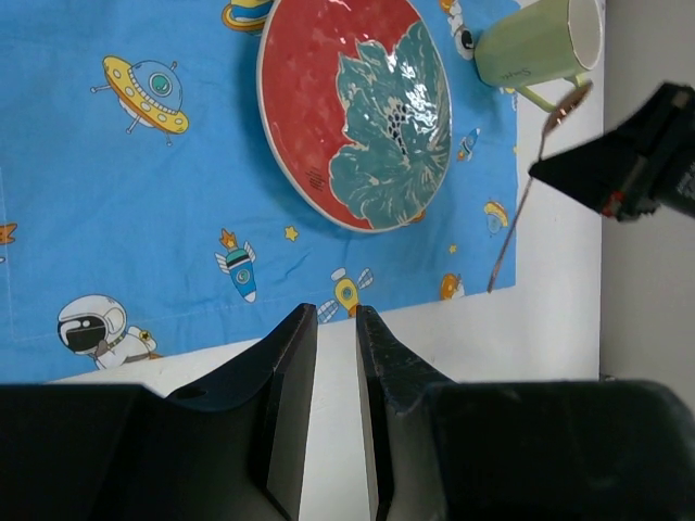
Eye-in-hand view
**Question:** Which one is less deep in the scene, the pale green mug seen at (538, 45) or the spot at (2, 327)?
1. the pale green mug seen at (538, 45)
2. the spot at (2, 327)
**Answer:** 2. the spot at (2, 327)

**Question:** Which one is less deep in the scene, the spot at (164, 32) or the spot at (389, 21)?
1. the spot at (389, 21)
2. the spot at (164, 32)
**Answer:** 2. the spot at (164, 32)

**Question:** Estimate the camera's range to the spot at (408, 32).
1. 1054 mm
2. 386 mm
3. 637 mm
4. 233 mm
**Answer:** 2. 386 mm

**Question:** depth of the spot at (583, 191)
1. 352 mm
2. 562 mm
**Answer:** 1. 352 mm

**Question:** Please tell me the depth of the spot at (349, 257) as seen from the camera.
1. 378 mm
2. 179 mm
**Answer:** 1. 378 mm

